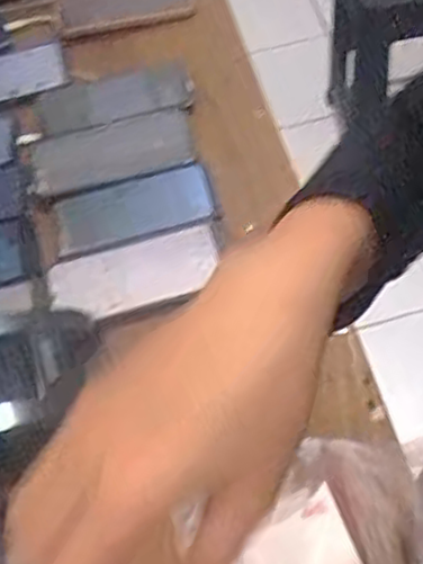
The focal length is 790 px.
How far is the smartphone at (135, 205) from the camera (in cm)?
80.2
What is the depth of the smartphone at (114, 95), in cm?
91.3
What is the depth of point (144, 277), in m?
0.748
